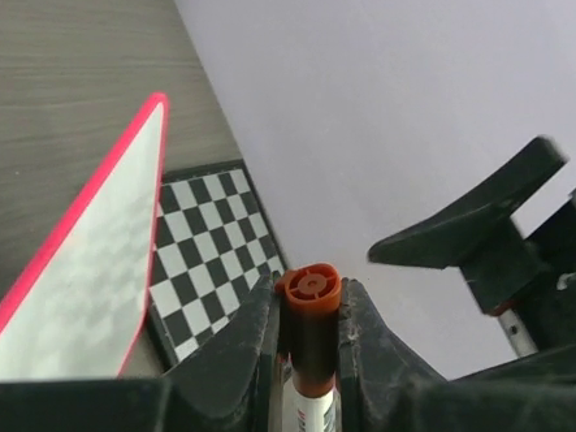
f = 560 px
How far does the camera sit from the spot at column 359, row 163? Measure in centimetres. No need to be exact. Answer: 89 cm, roughly.
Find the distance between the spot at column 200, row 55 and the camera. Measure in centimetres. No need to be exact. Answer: 95 cm or so.
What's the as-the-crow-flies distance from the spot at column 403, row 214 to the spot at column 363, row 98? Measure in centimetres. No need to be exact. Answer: My estimate is 19 cm.
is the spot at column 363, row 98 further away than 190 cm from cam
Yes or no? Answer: no
